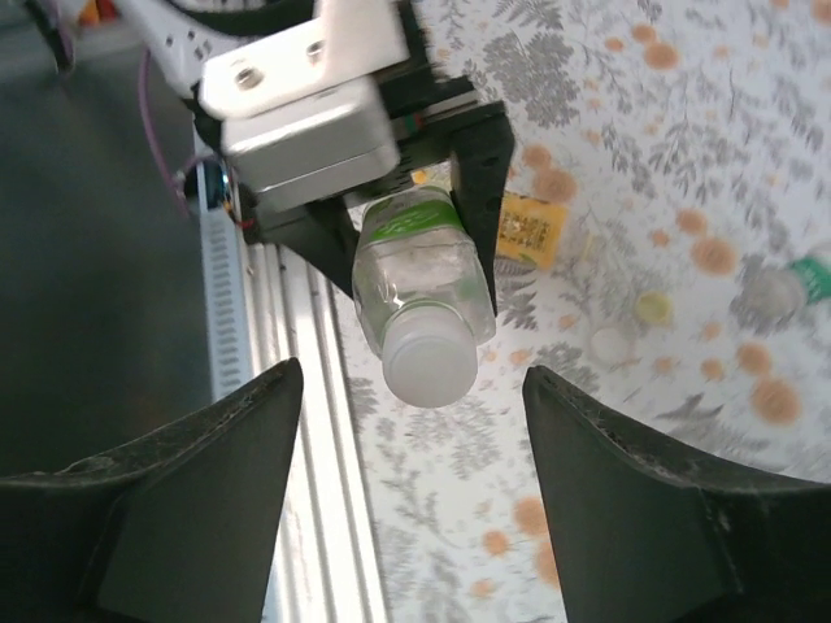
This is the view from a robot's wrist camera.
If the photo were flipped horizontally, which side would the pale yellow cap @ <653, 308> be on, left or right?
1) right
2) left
2
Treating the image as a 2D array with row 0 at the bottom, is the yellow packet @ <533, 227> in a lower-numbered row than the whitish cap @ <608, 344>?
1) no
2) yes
1
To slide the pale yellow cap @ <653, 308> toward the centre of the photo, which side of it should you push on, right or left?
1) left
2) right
2
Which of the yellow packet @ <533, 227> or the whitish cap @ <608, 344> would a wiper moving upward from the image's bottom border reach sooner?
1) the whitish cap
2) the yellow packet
1
